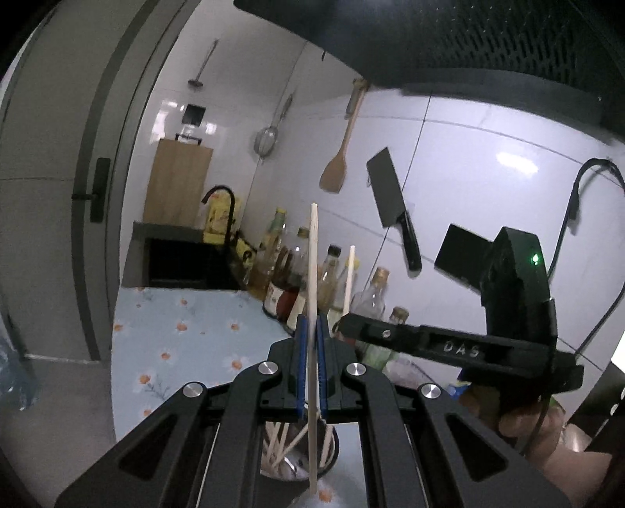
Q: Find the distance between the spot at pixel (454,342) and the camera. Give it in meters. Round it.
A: 0.11 m
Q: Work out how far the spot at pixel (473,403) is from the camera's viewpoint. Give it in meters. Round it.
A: 0.12 m
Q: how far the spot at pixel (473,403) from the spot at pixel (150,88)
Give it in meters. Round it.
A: 1.23 m
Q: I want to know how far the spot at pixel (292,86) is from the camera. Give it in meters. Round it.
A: 0.89 m
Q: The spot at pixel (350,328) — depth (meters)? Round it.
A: 0.18 m
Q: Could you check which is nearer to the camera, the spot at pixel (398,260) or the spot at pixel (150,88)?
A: the spot at pixel (398,260)
